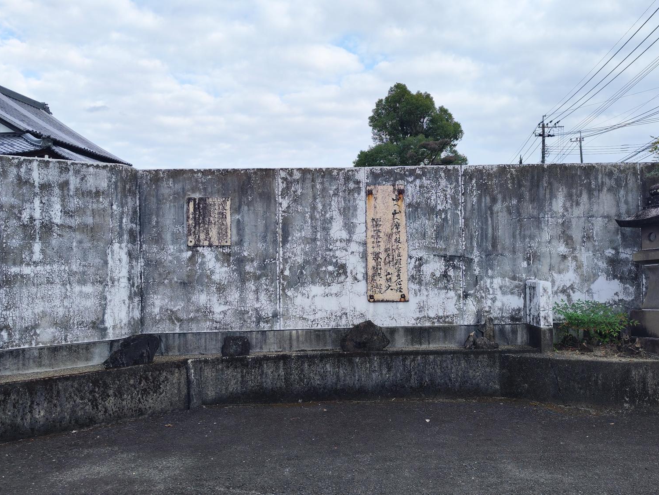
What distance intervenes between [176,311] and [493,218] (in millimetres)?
4586

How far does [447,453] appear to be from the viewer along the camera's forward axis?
4843mm

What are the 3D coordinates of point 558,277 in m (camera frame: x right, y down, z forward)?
(3.23, 0.43, 7.25)

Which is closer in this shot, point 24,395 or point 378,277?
point 24,395

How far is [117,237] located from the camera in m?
7.01

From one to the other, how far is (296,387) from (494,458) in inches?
110

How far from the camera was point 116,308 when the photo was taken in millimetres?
6968

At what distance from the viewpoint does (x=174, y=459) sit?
16.3 ft

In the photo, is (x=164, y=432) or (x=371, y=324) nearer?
(x=164, y=432)

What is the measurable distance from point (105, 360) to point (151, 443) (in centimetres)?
175

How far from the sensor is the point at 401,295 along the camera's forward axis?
729 centimetres

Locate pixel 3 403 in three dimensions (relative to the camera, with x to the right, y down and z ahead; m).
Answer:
(-3.32, 1.59, 5.56)

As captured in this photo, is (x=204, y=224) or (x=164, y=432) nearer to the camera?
(x=164, y=432)

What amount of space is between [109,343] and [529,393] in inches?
211

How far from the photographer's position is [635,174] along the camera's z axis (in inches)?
286

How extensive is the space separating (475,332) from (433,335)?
0.57 m

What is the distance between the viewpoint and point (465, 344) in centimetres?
711

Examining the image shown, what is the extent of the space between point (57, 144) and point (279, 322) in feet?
22.6

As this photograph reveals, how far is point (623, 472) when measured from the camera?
14.0ft

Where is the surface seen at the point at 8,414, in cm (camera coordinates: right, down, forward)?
(-328, 171, 558)

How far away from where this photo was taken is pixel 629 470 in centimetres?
431
